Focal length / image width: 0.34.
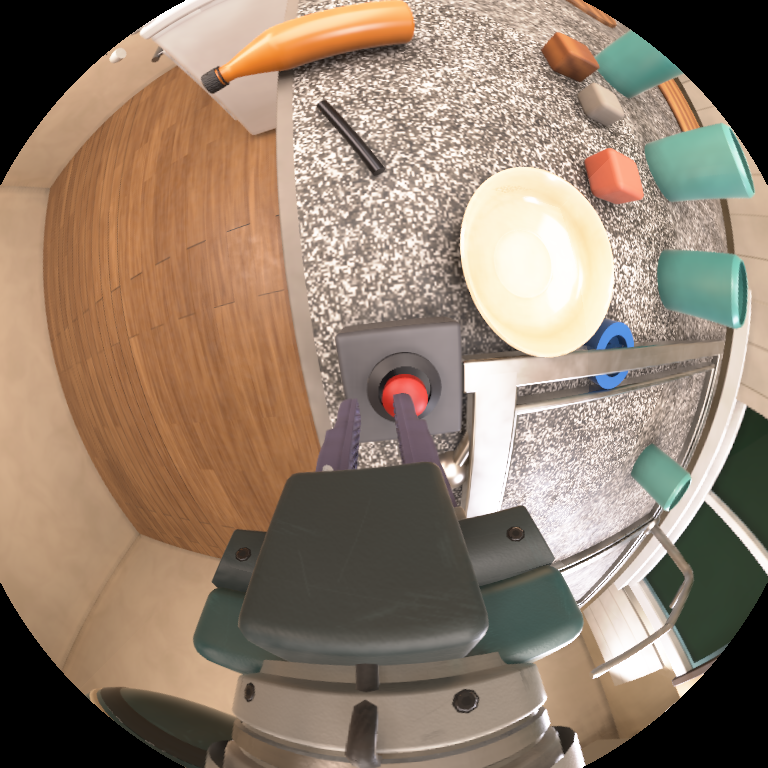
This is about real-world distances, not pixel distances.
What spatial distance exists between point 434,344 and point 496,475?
164 millimetres

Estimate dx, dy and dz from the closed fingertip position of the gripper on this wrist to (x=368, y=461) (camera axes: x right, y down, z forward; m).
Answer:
(-0.011, 0.065, 0.095)

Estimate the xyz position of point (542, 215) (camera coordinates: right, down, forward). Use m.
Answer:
(0.139, -0.148, 0.165)

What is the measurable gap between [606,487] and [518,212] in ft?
1.457

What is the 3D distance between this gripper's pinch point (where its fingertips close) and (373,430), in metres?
0.040

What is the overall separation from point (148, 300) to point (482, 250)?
5.464 ft

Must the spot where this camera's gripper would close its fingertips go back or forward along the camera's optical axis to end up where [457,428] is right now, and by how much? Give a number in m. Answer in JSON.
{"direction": "forward", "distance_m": 0.035}

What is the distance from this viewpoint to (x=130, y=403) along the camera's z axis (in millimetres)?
1207

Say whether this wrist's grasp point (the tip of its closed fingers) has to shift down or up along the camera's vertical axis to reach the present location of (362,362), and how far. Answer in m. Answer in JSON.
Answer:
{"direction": "up", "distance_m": 0.031}

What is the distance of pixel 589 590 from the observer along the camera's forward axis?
53.7 centimetres

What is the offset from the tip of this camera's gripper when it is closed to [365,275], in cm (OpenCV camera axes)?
(-1.0, -10.4, 3.2)

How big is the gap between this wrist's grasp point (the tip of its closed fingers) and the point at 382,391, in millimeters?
22

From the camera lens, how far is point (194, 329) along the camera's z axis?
106.9 centimetres

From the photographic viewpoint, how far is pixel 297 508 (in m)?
0.039

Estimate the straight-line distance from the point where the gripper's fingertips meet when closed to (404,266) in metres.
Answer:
0.117

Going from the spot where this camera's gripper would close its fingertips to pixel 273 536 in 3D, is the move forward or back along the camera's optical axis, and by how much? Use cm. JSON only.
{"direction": "back", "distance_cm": 13.5}

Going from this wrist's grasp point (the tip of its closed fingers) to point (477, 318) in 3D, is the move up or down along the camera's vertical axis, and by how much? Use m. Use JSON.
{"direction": "up", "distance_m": 0.073}

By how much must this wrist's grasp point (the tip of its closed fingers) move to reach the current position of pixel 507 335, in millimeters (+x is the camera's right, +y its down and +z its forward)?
(94, -51, 4)

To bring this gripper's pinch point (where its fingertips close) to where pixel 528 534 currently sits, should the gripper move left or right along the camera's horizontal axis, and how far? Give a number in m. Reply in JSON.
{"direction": "right", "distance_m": 0.039}

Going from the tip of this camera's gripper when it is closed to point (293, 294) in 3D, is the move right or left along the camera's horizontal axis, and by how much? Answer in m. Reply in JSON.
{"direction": "left", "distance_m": 0.072}
